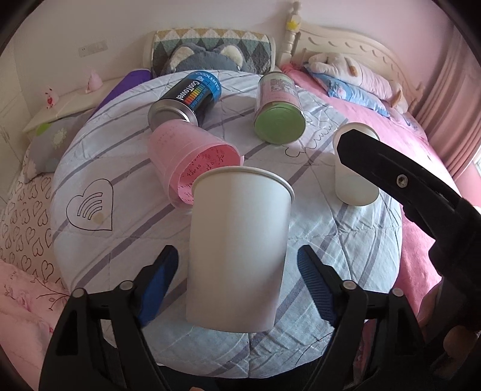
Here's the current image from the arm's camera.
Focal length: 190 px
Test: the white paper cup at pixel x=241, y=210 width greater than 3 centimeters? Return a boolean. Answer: true
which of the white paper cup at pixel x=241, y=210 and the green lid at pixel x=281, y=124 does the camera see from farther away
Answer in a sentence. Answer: The green lid is more distant.
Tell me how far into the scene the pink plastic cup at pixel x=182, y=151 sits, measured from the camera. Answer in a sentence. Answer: I'd say 12.5 centimeters.
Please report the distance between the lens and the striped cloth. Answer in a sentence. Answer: It's roughly 18.1 centimeters from the lens.
